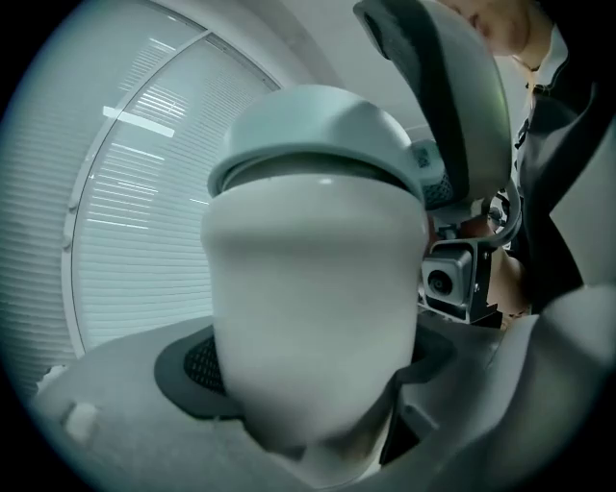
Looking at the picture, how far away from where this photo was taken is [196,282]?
17.04 inches
